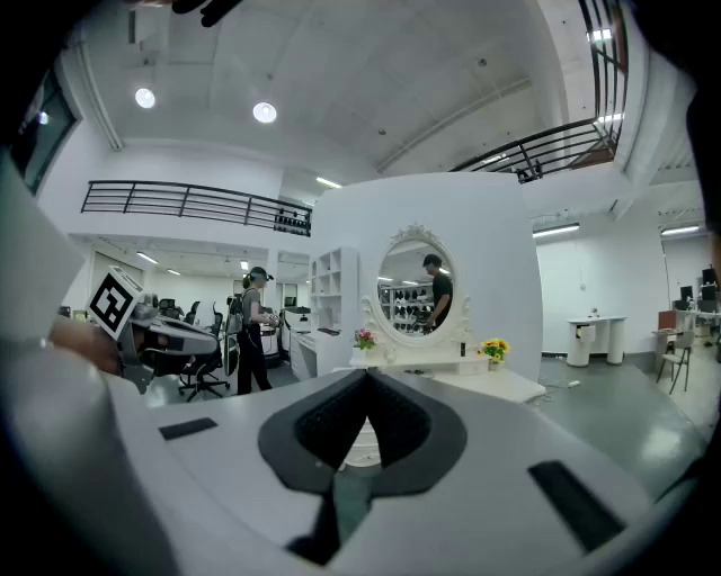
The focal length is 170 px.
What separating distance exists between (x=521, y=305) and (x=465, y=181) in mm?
1026

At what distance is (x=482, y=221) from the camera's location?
1.016 metres

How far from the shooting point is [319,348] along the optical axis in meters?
1.812

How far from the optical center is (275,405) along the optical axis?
0.191ft

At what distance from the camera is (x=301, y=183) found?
4784 mm

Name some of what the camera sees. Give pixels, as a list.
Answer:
- oval mirror (415, 287)

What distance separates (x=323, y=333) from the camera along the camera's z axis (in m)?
2.119

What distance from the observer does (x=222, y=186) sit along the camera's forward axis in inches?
118.81

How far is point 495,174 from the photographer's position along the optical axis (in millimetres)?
958

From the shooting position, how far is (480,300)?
3.083ft

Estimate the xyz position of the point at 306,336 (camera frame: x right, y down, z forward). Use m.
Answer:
(-0.712, 0.628, 1.994)

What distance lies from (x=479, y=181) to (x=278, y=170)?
16.772 feet

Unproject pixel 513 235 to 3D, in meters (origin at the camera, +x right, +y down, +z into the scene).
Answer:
(0.955, -0.326, 0.867)

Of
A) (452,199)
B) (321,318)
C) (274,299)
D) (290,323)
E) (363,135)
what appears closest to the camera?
(452,199)

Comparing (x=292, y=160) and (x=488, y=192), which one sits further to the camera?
(x=292, y=160)

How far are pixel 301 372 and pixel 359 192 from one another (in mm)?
2794

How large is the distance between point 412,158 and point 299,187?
150.42 inches

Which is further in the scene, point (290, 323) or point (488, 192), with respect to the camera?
point (290, 323)
